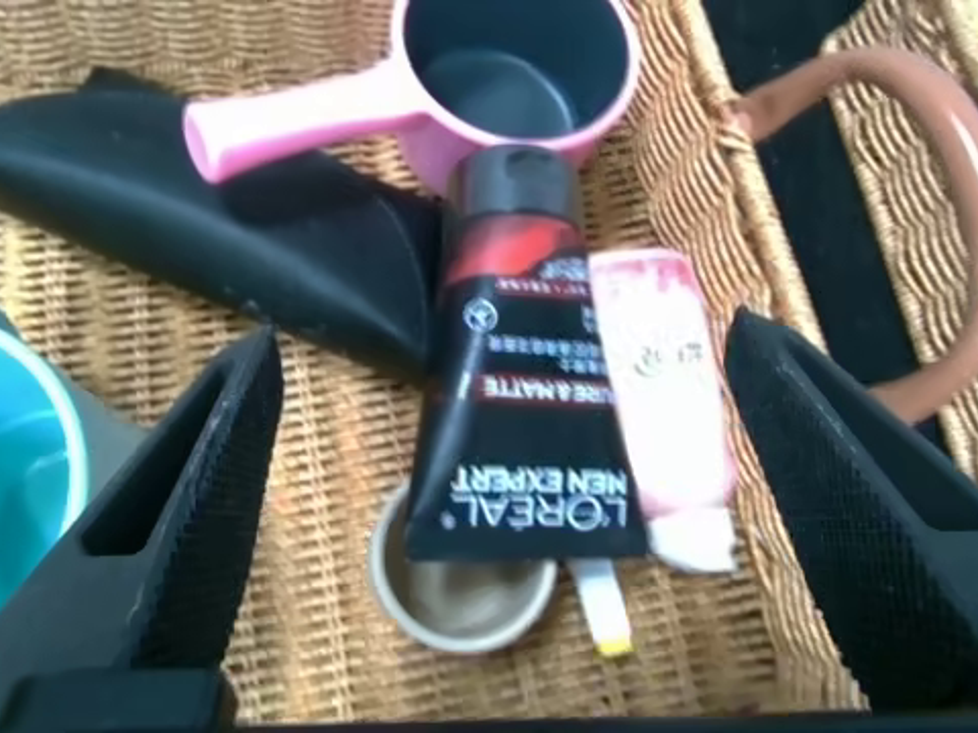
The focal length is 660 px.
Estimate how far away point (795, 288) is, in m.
0.207
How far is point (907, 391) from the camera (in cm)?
17.5
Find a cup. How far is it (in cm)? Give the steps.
Location: (465, 607)
Edge pixels: (372, 540), (530, 625)
Apparent size = √((530 - 372)² + (625 - 540)²) = 179 px
Real size ≈ 5.1 cm
Distance from the camera = focal length × real size / apparent size = 660 × 5.1 / 179 = 18.8 cm
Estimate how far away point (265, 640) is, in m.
0.214
